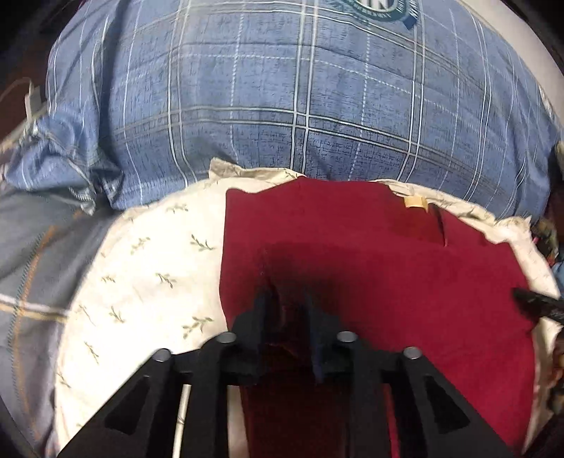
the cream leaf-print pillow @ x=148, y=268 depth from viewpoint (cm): 16.7
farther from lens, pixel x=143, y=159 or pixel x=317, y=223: pixel x=143, y=159
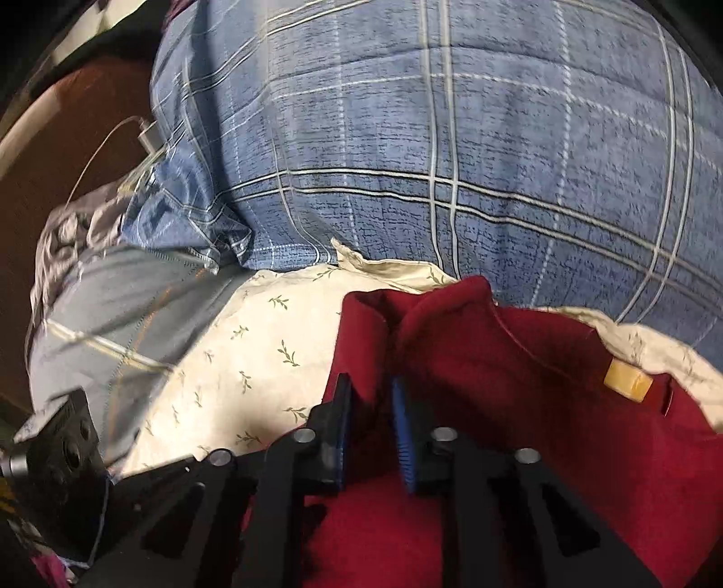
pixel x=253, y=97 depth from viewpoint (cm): 21.0
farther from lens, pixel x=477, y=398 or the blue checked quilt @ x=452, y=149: blue checked quilt @ x=452, y=149
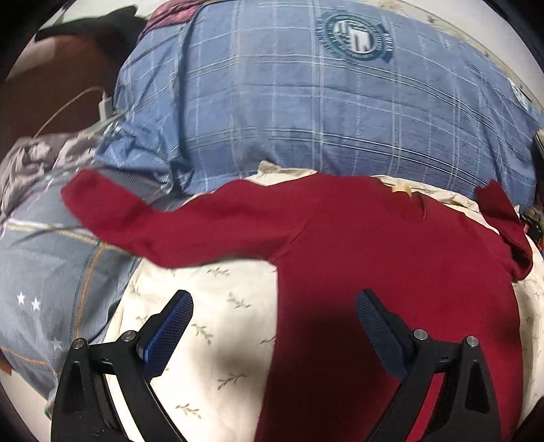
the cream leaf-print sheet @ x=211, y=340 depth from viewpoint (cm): 16.8
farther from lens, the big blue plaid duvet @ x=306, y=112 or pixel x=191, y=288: big blue plaid duvet @ x=306, y=112
